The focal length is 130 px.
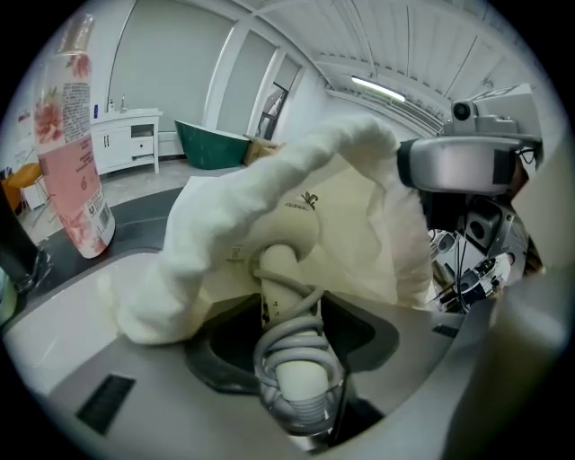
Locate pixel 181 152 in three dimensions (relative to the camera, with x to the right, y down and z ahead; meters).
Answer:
(-1.722, -1.249, 1.691)

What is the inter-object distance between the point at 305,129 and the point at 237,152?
252.2cm

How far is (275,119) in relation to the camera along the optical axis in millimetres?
2855

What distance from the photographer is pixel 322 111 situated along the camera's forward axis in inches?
130.97

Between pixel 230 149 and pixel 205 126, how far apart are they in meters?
0.702

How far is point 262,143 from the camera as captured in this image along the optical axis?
2180mm

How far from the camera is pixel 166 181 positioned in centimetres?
126.7

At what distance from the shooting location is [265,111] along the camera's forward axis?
8.461 feet

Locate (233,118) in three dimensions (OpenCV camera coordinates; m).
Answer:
(-1.023, -2.104, 2.043)

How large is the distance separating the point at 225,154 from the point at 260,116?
1.404 meters

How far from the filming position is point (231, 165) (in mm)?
2132

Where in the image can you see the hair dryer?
(285, 270)

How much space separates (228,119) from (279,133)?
136.4cm

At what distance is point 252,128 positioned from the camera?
95.14 inches

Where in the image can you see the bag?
(359, 225)

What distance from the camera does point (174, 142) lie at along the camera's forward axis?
1521 millimetres
